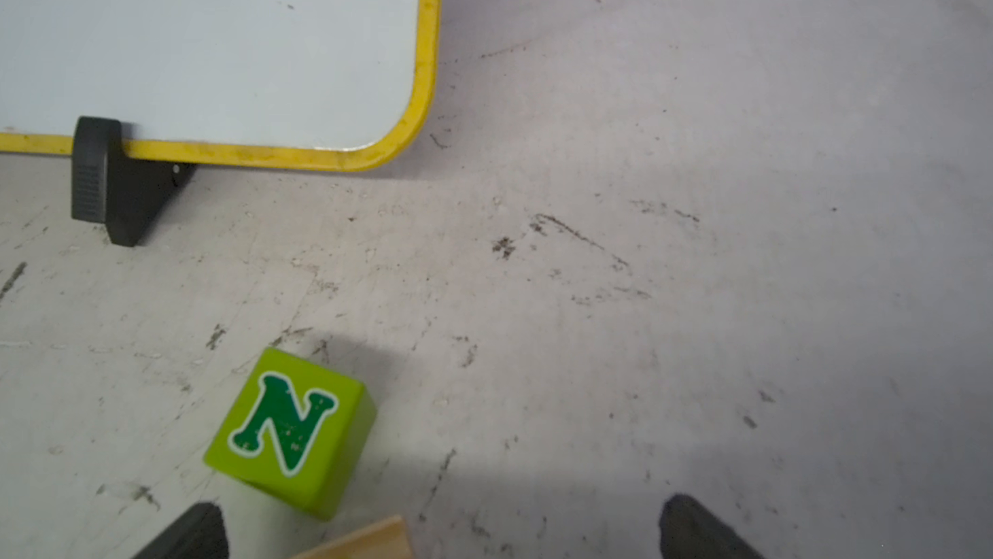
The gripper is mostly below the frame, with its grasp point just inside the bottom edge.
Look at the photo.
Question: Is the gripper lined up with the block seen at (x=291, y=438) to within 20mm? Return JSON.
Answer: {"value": false}

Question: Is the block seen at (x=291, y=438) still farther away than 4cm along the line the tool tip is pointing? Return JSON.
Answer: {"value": false}

